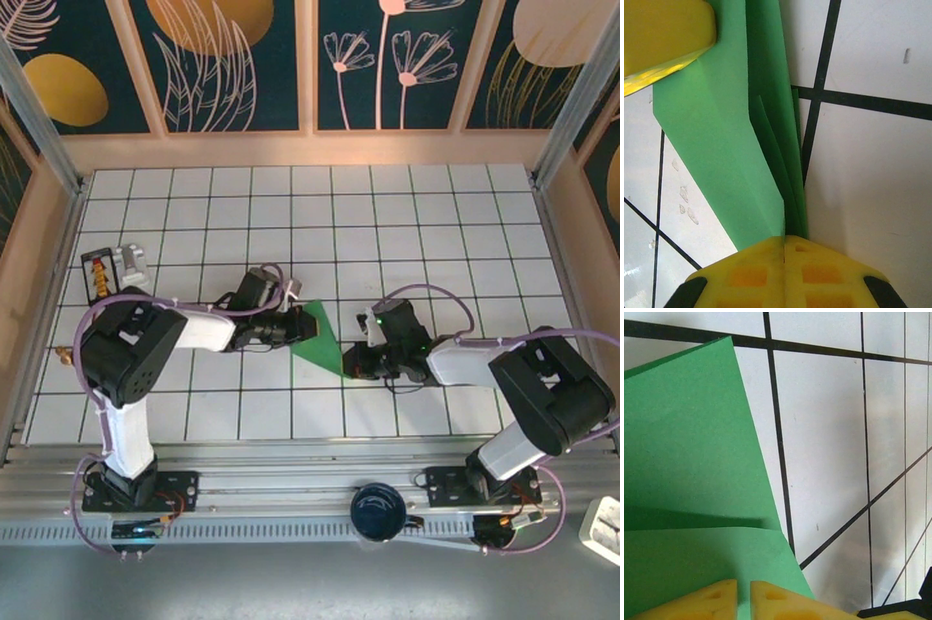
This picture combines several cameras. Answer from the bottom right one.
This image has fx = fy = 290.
[INFO] fingertip line-up move for the green sheet near (637, 480) (centimetres; positive means left and up): (2.5, 4.4)
